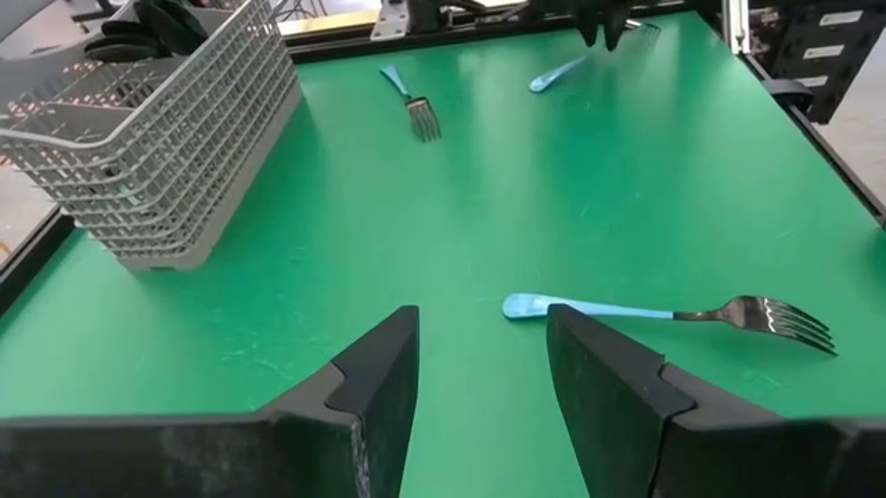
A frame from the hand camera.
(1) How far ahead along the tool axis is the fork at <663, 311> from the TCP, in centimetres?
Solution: 16.7
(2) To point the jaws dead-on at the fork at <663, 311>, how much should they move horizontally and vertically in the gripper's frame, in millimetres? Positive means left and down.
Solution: -132, 81
